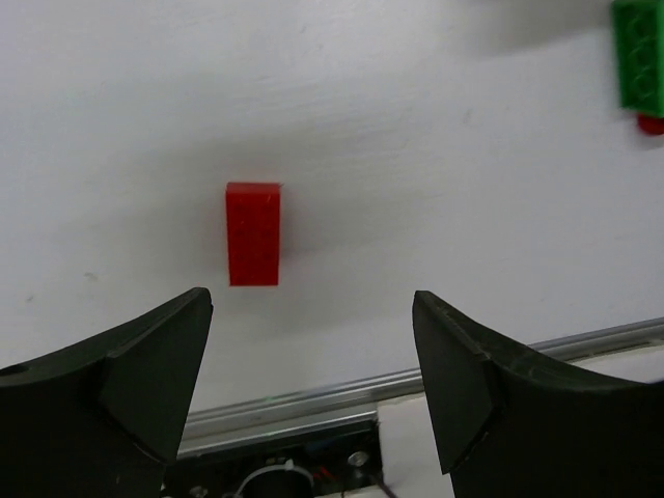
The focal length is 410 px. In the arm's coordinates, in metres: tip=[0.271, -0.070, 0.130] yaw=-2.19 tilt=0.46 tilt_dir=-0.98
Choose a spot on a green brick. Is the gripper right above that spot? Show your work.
Green brick: at (637, 18)
Spot straight below the gripper: (284, 196)
Gap right in the image ≈ 0.189 m
Gap up in the image ≈ 0.097 m
Image right, in the arm's axes = (cos(yaw), sin(yaw)) = (cos(-2.19), sin(-2.19)) = (-0.580, -0.814)
Image up, in the arm's axes = (-sin(yaw), cos(yaw)) = (0.814, -0.580)
Move = gap right × image right + gap up × image up = 0.189 × (-0.580, -0.814) + 0.097 × (0.814, -0.580) = (-0.031, -0.210) m
New position = tip + move = (0.271, -0.070) + (-0.031, -0.210) = (0.240, -0.280) m
Distance to move = √((-0.031)² + (-0.210)²) = 0.212 m
Lined up (within 0.02 m)? 0.212 ≥ 0.02, so no
